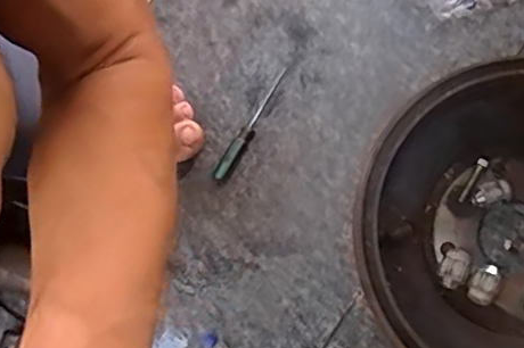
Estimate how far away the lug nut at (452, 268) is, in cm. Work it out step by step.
Edges: (454, 248), (454, 289)
True size ≈ 3.3 cm
Apparent size = 289 − 248 = 41 px
Focal length ≈ 640 px
Distance = focal length × true size / apparent size = 640 × 3.3 / 41 = 51.5 cm
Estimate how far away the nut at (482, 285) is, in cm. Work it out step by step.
Edges: (485, 265), (485, 305)
True size ≈ 3.3 cm
Apparent size = 305 − 265 = 40 px
Distance = focal length × true size / apparent size = 640 × 3.3 / 40 = 52.8 cm
